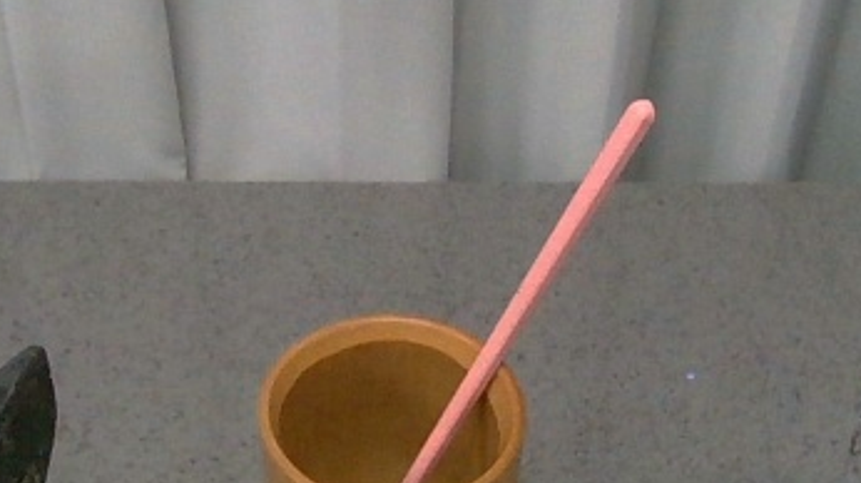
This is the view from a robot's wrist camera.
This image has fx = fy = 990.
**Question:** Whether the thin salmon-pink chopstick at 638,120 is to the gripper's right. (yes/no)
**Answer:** yes

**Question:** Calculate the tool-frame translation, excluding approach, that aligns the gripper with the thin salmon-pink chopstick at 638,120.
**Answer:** right by 2.8 inches / down by 2.6 inches

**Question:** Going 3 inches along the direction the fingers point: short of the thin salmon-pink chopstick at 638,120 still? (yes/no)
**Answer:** yes

